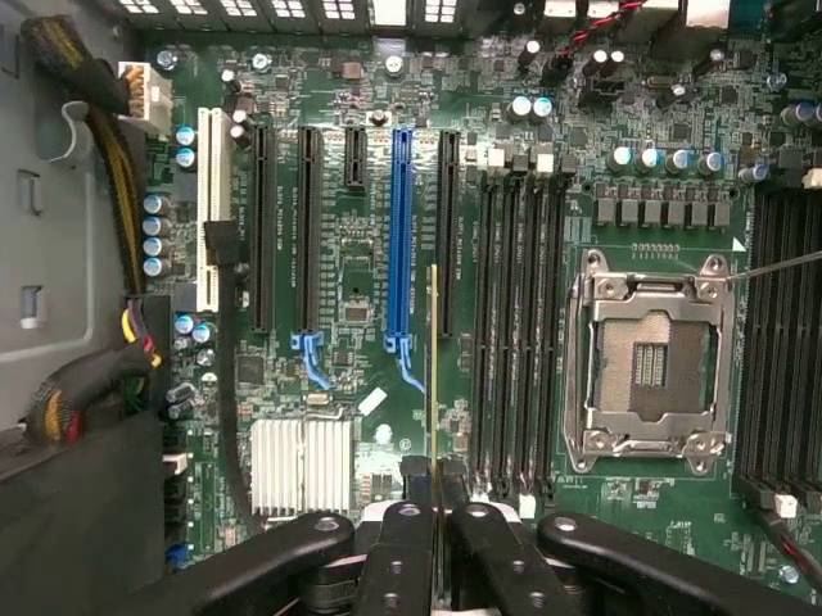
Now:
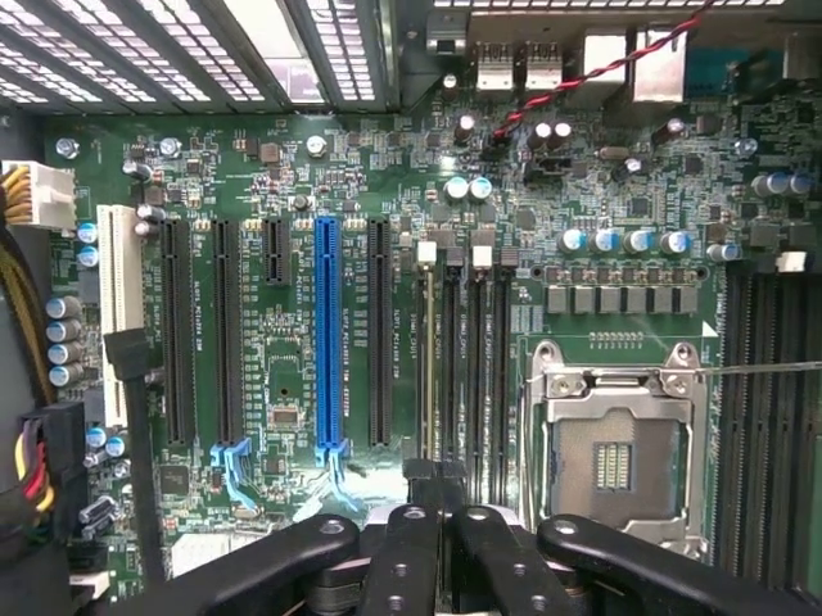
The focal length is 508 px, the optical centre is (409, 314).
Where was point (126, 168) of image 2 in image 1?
[225, 77]
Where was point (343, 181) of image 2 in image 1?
[417, 99]
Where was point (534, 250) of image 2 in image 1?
[586, 168]
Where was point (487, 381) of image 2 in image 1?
[540, 285]
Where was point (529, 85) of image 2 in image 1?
[591, 14]
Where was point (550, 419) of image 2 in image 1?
[596, 318]
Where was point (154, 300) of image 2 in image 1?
[240, 202]
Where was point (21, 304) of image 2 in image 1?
[124, 196]
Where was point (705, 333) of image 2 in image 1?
[735, 247]
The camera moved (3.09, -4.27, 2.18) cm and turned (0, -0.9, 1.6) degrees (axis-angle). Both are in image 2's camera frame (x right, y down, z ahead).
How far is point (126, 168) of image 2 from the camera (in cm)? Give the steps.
Match in image 1: (225, 77)
Lens distortion: small
Corrected for the turn = (225, 77) rotated by (0, 0.9, -1.6) degrees = (227, 83)
Disparity in x = 227 - 126 = 101 px
Pixels from centre = 227 - 409 = -182 px
Depth = (focal length * move right - pixels from centre * move ahead) / disparity = (508 * 3.09 - (-182) * 2.18) / 101 = (1569.72 - (-396.76)) / 101 = 1966.48 / 101 = 19.5 cm
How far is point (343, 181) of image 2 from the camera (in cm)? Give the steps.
Match in image 1: (417, 99)
Lens distortion: small
Corrected for the turn = (417, 99) rotated by (0, 0.9, -1.6) degrees = (419, 99)
Disparity in y = 99 - 181 = -82 px
Pixels from centre = 99 - 314 = -215 px
Depth = (focal length * move down - pixels from centre * move ahead) / disparity = (508 * (-4.27) - (-215) * 2.18) / (-82) = (-2169.16 - (-468.7)) / (-82) = -1700.46 / (-82) = 20.7 cm
